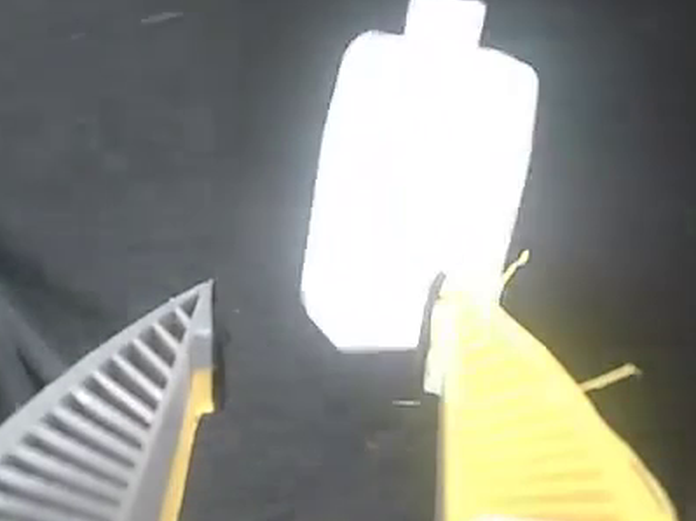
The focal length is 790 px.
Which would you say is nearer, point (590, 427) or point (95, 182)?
point (590, 427)

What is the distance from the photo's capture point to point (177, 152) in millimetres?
141

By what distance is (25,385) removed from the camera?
0.512ft

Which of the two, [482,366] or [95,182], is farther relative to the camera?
[95,182]

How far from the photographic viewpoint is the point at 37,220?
14.4cm

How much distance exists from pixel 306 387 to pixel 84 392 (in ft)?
0.212

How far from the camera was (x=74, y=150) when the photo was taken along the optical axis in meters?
0.140

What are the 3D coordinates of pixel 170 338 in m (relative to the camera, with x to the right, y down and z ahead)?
(-0.025, 0.011, 0.112)

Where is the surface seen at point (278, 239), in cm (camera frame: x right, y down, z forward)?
(-1.3, -0.4, 14.8)

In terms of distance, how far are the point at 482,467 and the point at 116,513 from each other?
40 millimetres

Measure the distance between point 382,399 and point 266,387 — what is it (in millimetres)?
23

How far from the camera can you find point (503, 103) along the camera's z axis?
12.6 cm

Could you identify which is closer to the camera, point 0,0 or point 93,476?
point 93,476

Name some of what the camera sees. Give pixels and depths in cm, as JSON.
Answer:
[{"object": "white outlet socket", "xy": [421, 192], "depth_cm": 12.9}]

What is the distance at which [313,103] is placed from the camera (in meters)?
0.139

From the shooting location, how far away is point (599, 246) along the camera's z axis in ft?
0.494

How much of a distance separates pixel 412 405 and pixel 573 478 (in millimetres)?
70

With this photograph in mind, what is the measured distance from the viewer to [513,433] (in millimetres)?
98
